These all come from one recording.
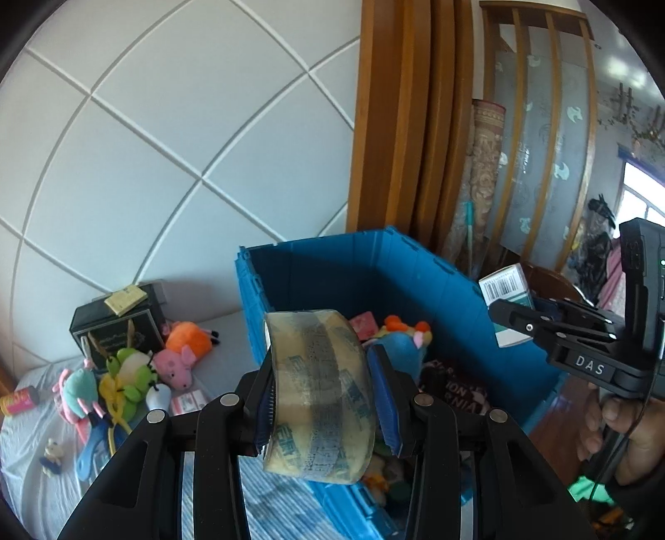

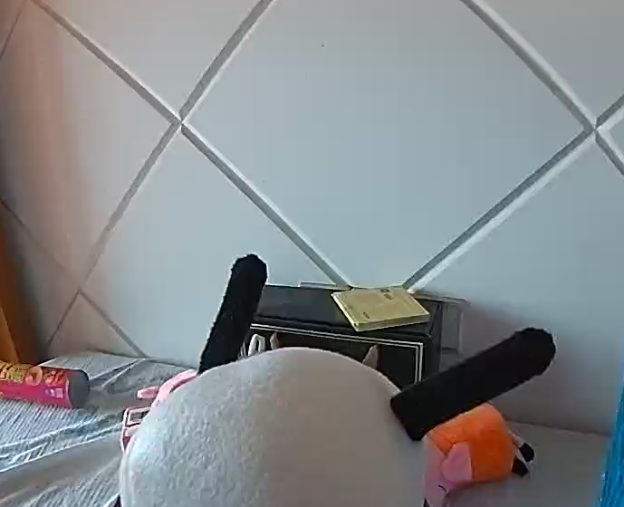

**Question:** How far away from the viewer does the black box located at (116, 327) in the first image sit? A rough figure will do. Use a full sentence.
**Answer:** From where the picture was taken, the black box located at (116, 327) in the first image is about 49 cm away.

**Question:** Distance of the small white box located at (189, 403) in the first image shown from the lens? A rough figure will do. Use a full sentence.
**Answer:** The camera's distance to the small white box located at (189, 403) in the first image shown comes out to 46 cm.

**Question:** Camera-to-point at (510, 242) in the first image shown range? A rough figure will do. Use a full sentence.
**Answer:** Judging by eye, the point at (510, 242) in the first image shown is 117 cm from the camera.

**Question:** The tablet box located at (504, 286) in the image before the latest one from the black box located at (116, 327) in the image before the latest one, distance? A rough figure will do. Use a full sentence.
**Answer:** The distance of the tablet box located at (504, 286) in the image before the latest one from the black box located at (116, 327) in the image before the latest one is about 76 cm.

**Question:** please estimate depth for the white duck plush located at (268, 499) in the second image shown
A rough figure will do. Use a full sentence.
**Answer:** The white duck plush located at (268, 499) in the second image shown has a depth from the camera of 8 cm.

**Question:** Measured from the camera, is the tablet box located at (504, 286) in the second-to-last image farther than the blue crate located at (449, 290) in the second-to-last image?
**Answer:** nope

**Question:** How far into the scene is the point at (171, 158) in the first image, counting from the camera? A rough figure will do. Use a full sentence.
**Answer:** From the lens, the point at (171, 158) in the first image is about 50 cm away.

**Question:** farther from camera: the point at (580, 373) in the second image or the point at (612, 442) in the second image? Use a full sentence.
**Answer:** Of the point at (580, 373) in the second image and the point at (612, 442) in the second image, the one with the larger depth is the point at (580, 373) in the second image.

